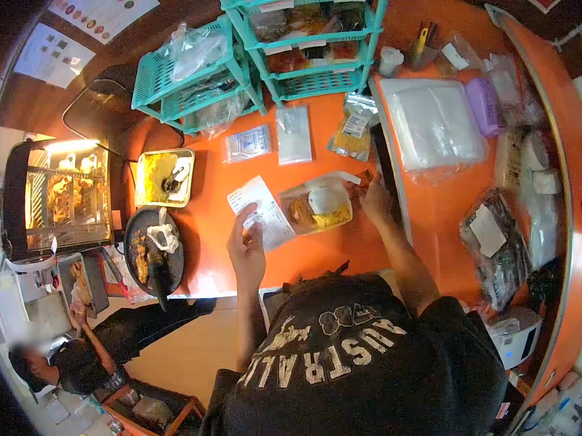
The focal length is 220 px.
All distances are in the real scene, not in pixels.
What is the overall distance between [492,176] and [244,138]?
0.817 meters

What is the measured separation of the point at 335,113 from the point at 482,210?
537 millimetres

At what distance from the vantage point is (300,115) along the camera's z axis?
67.6 centimetres

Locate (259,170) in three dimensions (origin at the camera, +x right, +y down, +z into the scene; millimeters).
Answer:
(-102, -150, 694)

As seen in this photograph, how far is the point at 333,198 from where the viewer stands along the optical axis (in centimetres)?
63.8

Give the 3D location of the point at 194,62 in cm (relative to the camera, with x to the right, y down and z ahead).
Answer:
(-24.6, -37.9, 41.1)

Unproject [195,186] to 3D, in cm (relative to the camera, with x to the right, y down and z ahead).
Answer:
(-34.8, -11.4, 75.2)

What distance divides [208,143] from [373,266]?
2.388 feet

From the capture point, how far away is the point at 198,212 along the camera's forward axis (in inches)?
29.32

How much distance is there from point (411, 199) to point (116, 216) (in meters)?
1.085

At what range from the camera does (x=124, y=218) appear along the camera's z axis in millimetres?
821

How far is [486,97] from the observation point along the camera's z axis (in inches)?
16.44

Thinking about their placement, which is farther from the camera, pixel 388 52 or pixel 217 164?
pixel 217 164

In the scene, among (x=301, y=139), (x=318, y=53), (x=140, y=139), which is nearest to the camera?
(x=318, y=53)

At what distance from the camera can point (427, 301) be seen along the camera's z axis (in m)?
0.351

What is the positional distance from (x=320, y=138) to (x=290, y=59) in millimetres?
274

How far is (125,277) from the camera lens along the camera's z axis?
30.57 inches

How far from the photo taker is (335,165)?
2.170 feet

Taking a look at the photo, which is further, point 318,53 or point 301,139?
point 301,139

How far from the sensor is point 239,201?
1.373ft

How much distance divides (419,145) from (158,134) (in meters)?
0.958

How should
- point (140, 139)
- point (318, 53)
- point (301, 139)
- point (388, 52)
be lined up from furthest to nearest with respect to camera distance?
point (140, 139)
point (301, 139)
point (318, 53)
point (388, 52)

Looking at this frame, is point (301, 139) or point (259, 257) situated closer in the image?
point (259, 257)
